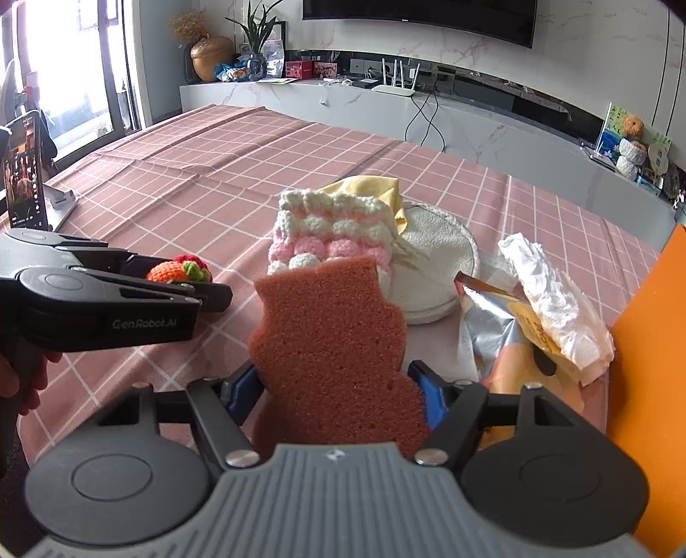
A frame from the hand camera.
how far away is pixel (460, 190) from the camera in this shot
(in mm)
357 mm.
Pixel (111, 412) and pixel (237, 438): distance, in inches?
1.4 in.
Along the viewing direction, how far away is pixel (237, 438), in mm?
65 mm.
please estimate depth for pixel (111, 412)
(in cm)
6.3 cm.
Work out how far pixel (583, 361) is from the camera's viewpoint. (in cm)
13.6 cm.
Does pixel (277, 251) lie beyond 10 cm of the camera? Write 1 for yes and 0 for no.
1
